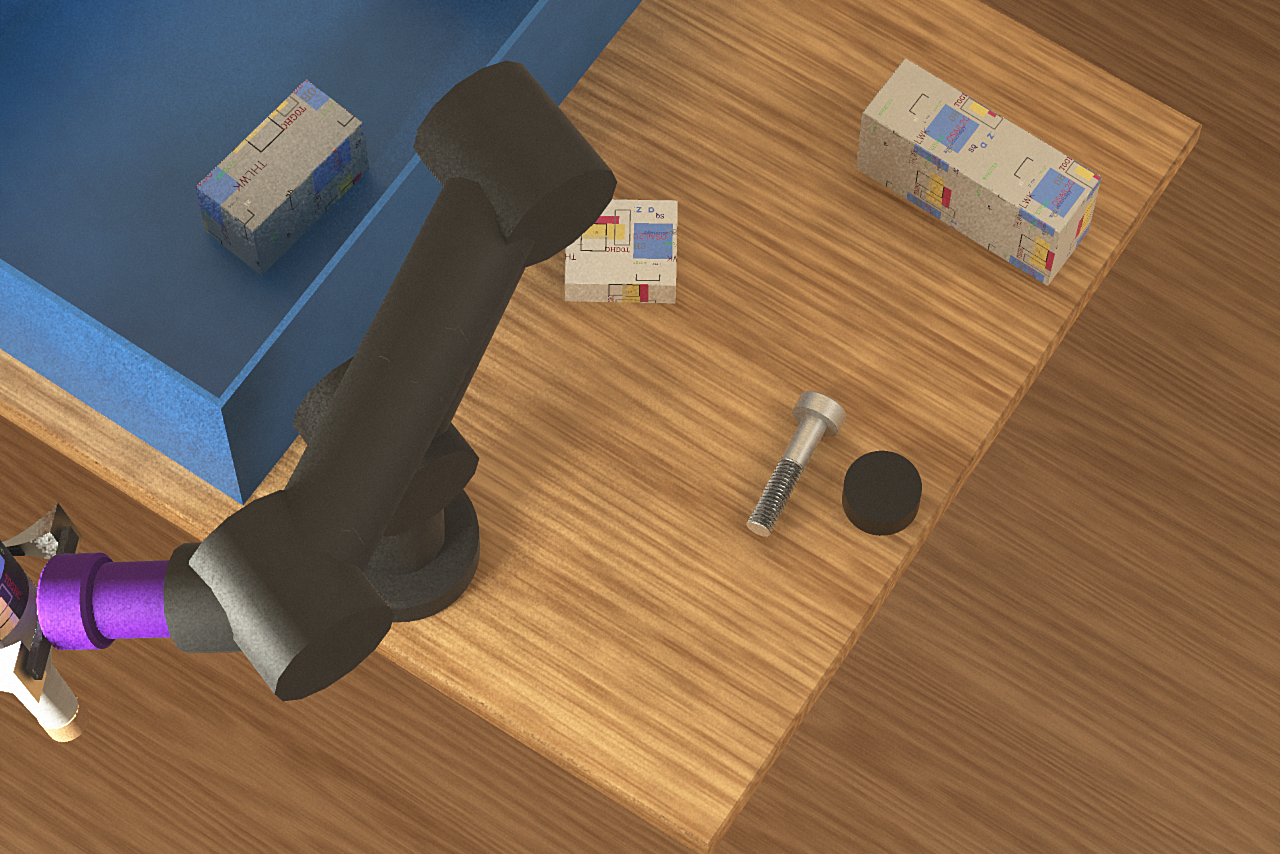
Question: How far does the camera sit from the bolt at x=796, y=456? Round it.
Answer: Roughly 278 cm from the viewpoint.

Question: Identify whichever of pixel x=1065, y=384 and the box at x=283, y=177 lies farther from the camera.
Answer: Pixel x=1065, y=384 lies farther out.

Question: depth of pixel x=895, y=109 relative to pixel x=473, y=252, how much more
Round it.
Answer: That's about 49 cm.

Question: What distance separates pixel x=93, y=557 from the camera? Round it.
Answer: It's about 236 cm away.

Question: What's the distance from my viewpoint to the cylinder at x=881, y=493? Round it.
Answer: 277 cm or so.

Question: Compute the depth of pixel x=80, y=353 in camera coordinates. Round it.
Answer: 273 cm.

